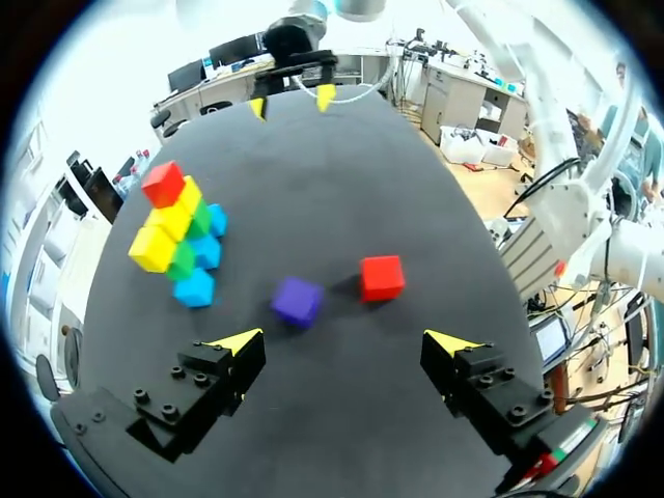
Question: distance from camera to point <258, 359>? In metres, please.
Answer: 0.094m.

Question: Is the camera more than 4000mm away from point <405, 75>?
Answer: No.

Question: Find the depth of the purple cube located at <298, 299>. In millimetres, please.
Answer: 166mm.

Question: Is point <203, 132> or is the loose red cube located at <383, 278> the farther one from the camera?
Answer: Point <203, 132>.

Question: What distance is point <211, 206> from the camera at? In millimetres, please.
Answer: 226mm.

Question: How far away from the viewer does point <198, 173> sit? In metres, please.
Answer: 0.326m.

